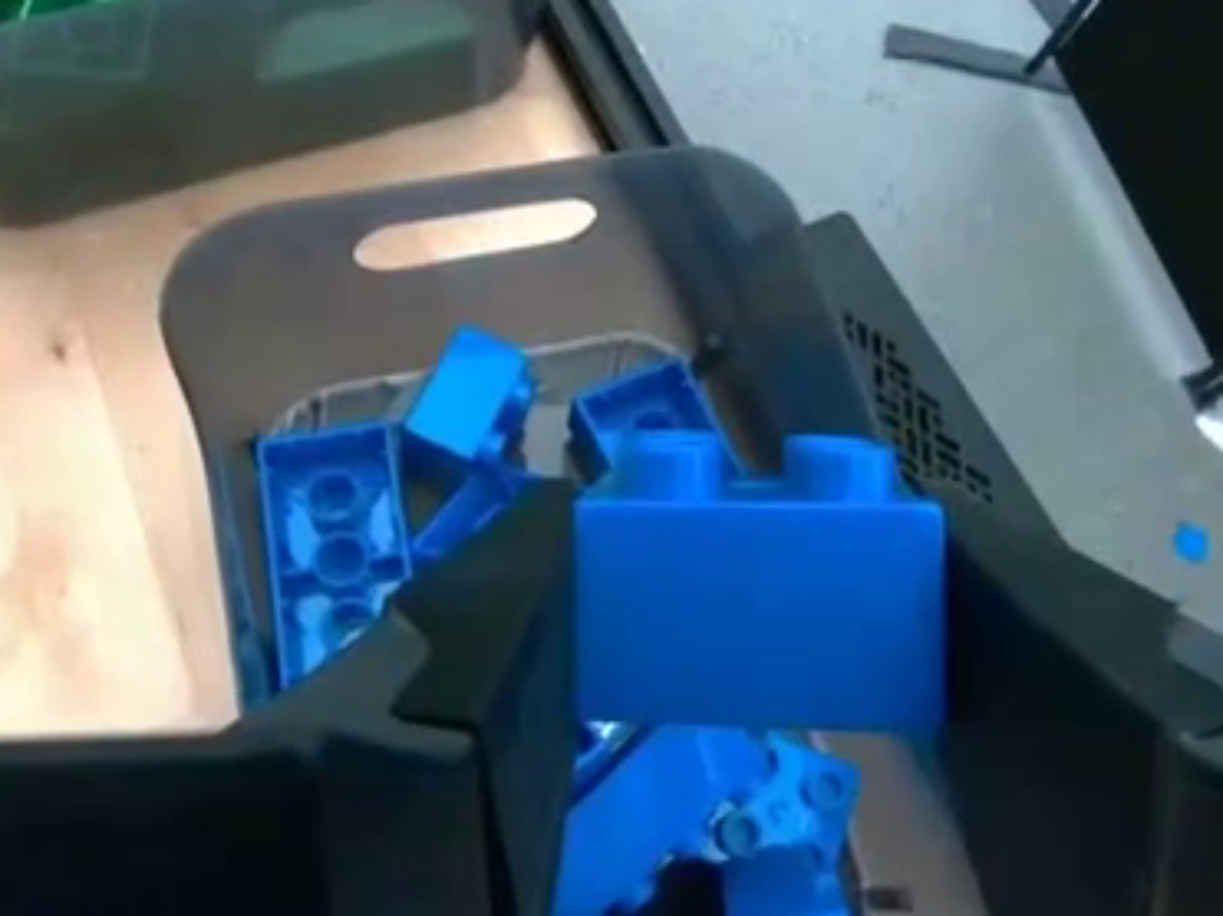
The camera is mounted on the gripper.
After a horizontal flip of the picture, would the blue brick at pixel (654, 400) sit further to the right or left than the small blue block at pixel (469, 413)?
Left
Which way, right or left in the camera view, would the small blue block at pixel (469, 413) need to slide to close the horizontal gap with the blue brick at pixel (654, 400)?
Right
